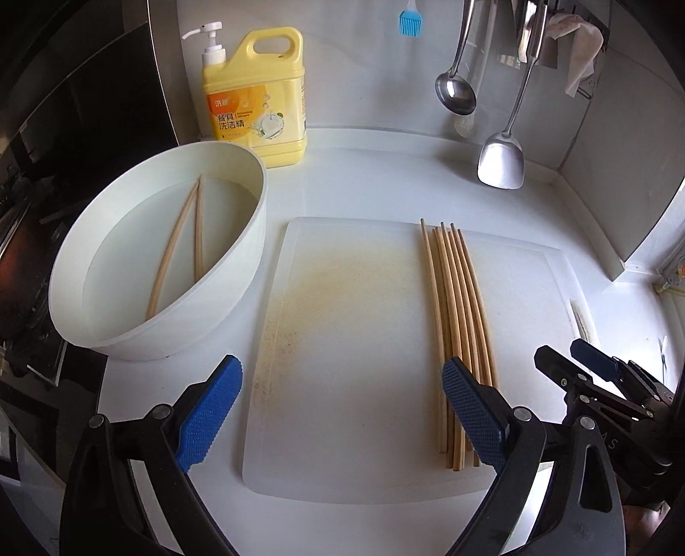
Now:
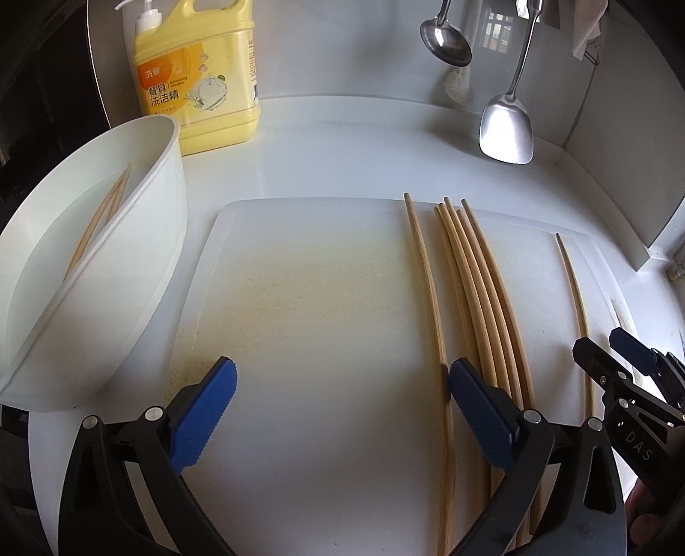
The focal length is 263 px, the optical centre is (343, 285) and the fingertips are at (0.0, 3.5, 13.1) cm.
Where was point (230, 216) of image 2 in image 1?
[297, 227]
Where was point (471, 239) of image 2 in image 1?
[456, 257]
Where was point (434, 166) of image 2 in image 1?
[440, 193]
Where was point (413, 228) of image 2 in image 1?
[425, 247]
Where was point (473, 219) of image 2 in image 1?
[461, 239]
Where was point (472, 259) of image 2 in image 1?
[455, 274]
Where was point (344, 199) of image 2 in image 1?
[377, 222]
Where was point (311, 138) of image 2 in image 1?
[347, 166]
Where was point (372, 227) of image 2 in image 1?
[395, 245]
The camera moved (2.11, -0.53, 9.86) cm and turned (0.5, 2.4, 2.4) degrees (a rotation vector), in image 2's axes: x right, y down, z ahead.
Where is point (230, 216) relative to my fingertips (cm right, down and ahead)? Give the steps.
Same point in image 1: (297, 227)
Lens distortion: too large to triangulate
Estimated depth ~ 17.5 cm
Right of the camera ~ -8.3 cm
Down from the camera ~ -5.1 cm
Offset = (right, down, depth) - fingertips = (-8.3, -5.1, 17.5) - (0.0, 3.5, 13.1) = (-8.3, -8.6, 4.4) cm
Would closing now pinch that exact spot? no
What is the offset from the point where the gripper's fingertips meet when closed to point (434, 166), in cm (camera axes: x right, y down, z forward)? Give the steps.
Same point in image 1: (440, 193)
Lens distortion: too large to triangulate
Estimated depth ~ 25.1 cm
Right of the camera ~ 9.8 cm
Down from the camera ~ -12.9 cm
Offset = (right, down, depth) - fingertips = (9.8, -12.9, 25.1) - (0.0, 3.5, 13.1) = (9.8, -16.4, 12.0) cm
Would closing now pinch that exact spot? no
